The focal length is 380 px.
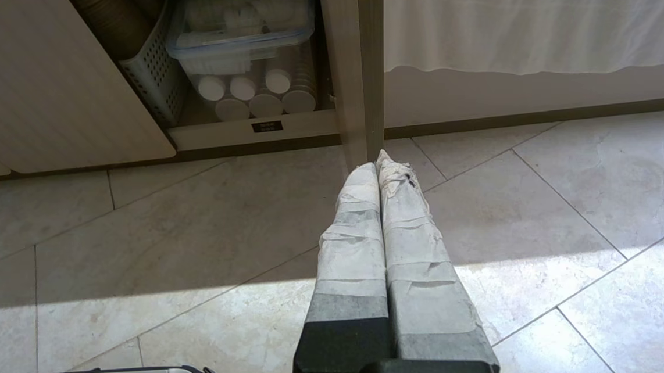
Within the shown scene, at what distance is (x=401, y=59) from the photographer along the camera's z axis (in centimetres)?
72.0

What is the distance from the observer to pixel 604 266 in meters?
0.703

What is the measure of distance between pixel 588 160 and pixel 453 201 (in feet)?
1.124

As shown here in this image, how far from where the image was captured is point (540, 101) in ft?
2.841

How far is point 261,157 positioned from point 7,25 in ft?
1.709

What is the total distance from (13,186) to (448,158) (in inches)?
44.28

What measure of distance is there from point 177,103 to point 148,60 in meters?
0.136

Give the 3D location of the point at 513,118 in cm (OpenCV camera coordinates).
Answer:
(45.1, -17.0, 91.3)

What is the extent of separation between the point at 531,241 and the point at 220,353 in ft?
2.141

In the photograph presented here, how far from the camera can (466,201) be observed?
829 millimetres

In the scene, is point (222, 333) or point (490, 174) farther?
point (490, 174)

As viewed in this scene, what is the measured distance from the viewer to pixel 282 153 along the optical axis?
0.971m

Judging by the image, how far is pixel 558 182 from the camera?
0.827m

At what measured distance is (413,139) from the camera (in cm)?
95.5

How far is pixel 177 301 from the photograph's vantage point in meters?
0.768

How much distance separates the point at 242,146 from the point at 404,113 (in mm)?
410

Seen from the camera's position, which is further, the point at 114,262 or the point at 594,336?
the point at 114,262

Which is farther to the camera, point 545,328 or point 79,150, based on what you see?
point 79,150

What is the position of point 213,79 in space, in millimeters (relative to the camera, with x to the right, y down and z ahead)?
(-257, -231, 825)

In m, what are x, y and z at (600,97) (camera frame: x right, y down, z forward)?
(0.639, -0.213, 0.864)

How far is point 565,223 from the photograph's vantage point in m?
0.766
